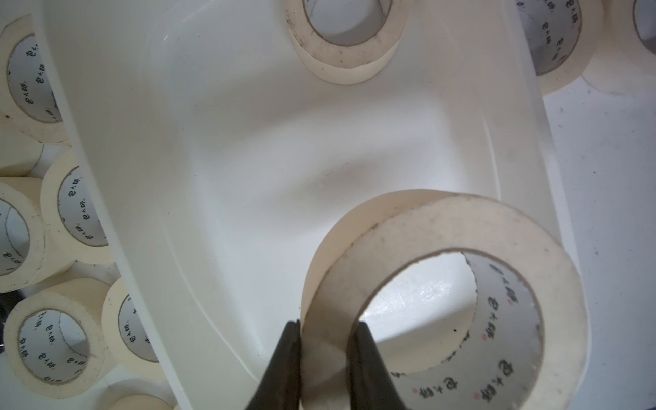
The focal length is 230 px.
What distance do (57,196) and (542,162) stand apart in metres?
0.444

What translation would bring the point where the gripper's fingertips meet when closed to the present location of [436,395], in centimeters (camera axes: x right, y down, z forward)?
(5.0, 3.1, 0.9)

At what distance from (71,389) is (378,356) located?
0.374 m

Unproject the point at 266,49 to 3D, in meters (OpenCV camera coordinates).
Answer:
(-0.064, -0.154, 0.244)

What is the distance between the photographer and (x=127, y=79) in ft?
0.738

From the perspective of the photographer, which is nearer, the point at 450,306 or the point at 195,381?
the point at 195,381

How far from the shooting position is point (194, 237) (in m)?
0.252

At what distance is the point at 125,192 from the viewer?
195mm

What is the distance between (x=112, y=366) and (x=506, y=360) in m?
0.383

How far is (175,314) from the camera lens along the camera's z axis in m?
0.202

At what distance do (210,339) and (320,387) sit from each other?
0.651 feet

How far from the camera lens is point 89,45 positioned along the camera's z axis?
0.640 ft

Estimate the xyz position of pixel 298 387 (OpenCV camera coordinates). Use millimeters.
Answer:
(-9, 58, 77)

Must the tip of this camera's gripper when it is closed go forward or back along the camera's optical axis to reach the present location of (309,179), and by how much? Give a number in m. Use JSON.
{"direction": "forward", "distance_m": 0.159}

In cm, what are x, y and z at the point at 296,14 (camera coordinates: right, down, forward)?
(-2.8, -16.0, 20.7)

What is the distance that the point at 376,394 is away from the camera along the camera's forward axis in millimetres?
60

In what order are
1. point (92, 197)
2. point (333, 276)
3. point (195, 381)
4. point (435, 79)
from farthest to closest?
1. point (435, 79)
2. point (195, 381)
3. point (92, 197)
4. point (333, 276)

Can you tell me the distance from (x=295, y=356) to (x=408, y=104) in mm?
242

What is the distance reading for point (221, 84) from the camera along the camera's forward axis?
9.82 inches

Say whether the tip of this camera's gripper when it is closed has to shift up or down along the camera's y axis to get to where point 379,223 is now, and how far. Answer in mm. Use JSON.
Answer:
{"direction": "up", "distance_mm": 44}

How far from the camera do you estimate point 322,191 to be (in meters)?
0.255

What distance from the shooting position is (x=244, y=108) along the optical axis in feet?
0.822

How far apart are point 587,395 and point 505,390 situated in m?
0.318

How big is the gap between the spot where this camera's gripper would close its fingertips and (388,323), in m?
0.199

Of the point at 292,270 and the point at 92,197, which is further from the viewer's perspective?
the point at 292,270

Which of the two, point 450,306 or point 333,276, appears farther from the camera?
point 450,306

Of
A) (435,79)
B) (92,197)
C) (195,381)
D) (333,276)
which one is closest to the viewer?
(333,276)
